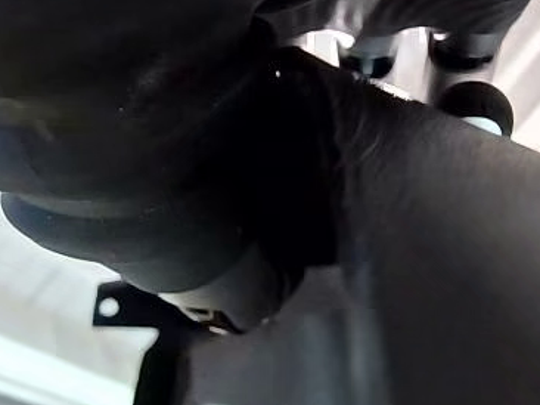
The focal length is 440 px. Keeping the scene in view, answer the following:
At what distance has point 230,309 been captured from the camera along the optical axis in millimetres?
85

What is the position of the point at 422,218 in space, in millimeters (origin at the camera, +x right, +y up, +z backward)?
(24, -3, -69)

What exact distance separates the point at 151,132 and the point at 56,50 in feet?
0.050

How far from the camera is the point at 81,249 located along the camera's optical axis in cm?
7.3

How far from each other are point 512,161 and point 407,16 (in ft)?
0.139

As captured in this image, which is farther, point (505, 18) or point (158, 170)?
point (505, 18)

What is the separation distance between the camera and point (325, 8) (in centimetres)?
9.4

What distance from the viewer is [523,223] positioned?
0.070 meters

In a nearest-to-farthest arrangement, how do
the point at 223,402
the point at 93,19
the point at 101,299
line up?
the point at 93,19 < the point at 223,402 < the point at 101,299

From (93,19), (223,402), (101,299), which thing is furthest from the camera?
(101,299)

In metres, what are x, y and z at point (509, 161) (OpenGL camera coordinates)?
(0.044, 0.007, -0.079)

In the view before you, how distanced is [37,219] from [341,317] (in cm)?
4.9

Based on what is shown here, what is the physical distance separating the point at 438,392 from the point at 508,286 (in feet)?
0.065

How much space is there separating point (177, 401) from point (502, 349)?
0.065m

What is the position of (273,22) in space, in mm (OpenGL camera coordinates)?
(1, 33, -83)

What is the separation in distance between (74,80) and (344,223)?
0.042 meters

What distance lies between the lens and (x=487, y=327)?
61mm

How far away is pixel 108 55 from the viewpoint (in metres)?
0.053

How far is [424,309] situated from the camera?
0.203ft

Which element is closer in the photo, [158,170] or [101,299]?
[158,170]

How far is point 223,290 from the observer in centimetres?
8.2

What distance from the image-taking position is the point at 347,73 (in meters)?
0.086
